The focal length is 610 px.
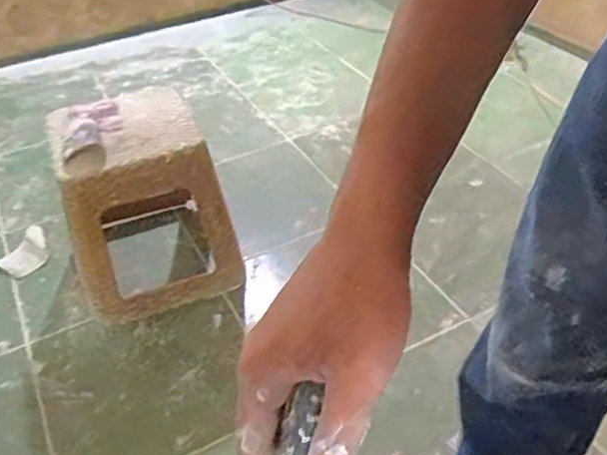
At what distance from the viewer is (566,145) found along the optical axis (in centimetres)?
45.1

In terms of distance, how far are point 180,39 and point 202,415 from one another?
1.97m

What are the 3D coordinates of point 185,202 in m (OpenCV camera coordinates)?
(-0.317, -0.068, 1.633)

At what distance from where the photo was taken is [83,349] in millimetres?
1269

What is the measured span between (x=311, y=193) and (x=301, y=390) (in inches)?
54.05

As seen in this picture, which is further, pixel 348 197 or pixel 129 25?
pixel 129 25

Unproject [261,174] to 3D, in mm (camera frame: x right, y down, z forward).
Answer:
(-122, -154, 1755)

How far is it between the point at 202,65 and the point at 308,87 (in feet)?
1.44

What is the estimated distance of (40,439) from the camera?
111.4 centimetres

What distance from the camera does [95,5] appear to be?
2450mm

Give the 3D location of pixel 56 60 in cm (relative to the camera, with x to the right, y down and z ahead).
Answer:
(-102.6, -69.4, 253.2)

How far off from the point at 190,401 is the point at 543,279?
813 millimetres

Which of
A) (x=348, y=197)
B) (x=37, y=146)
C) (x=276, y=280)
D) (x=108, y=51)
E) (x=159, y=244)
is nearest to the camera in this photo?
(x=348, y=197)

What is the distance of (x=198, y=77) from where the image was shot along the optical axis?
2.23m

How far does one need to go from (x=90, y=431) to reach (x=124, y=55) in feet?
6.02

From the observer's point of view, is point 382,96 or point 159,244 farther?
point 159,244

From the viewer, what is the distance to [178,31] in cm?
272.3

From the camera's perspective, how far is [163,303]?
1.31 meters

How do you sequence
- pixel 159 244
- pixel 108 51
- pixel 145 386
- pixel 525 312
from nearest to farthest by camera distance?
pixel 525 312 < pixel 145 386 < pixel 159 244 < pixel 108 51

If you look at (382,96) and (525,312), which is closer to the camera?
(382,96)

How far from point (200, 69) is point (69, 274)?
43.71 inches

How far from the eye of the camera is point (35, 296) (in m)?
1.40

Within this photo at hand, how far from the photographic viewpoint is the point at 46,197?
5.835 feet
